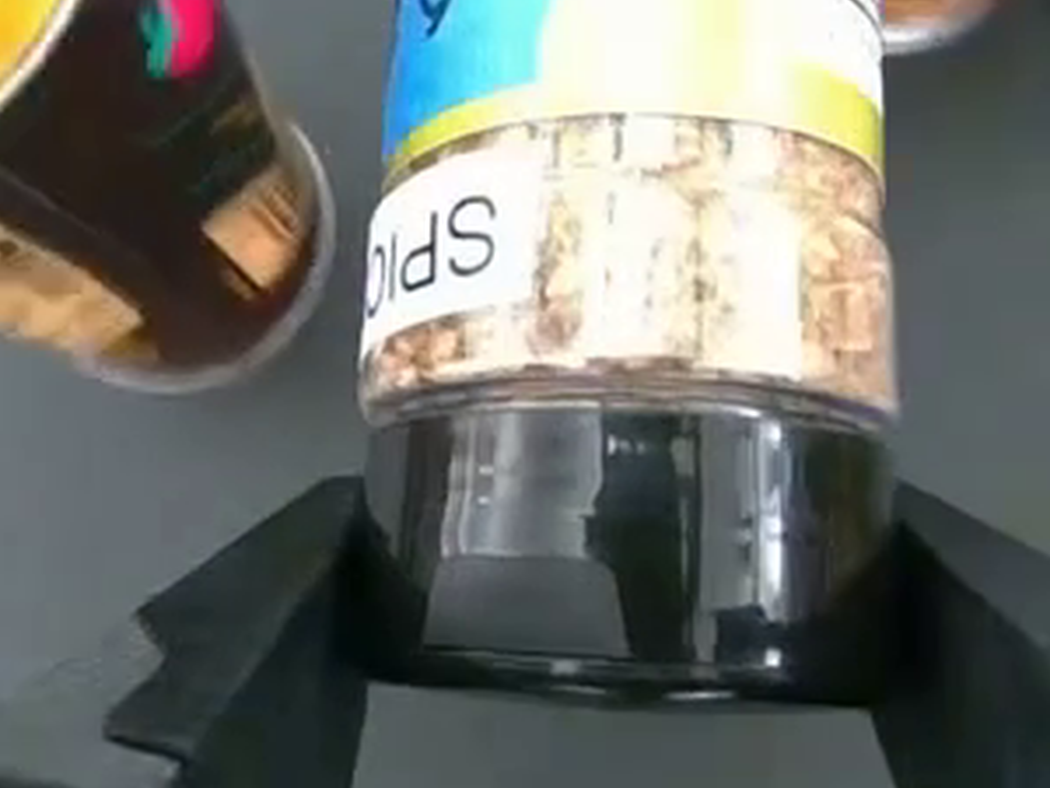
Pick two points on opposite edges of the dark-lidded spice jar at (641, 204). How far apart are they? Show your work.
Physical span ≈ 4.3 cm
Endpoints: (376, 204), (883, 204)
Span in the image = 883 − 376 = 507 px
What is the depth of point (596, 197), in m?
0.085
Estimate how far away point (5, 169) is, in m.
0.094
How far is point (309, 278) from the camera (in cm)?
17.9
